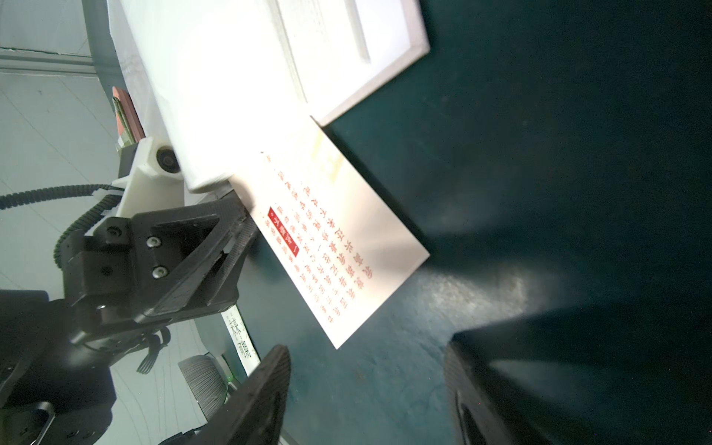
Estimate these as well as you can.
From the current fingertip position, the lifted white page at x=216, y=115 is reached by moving 8.8 centimetres left, 7.3 centimetres up and 9.7 centimetres forward.
